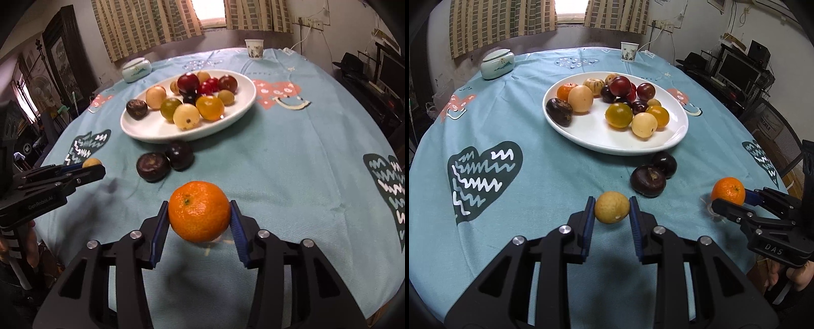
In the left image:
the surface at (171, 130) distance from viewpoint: 0.24 m
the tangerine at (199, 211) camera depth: 0.09 m
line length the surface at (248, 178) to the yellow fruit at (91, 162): 0.19 m
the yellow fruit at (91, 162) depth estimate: 0.16 m
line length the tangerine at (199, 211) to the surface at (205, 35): 1.30 m
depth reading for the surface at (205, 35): 0.88 m
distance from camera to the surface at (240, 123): 0.23 m
